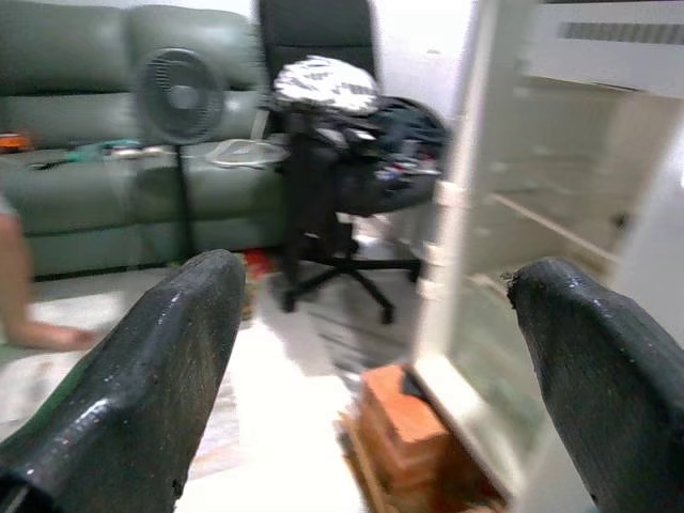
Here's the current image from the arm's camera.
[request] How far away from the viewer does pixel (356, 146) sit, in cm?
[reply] 114.5 cm
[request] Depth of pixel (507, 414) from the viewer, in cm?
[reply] 79.7 cm
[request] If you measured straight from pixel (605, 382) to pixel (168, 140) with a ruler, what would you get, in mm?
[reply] 1233 mm
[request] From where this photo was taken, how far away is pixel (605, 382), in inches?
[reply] 2.7 in
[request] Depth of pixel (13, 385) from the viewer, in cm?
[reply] 110.7 cm
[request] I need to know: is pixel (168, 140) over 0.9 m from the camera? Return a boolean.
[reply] true
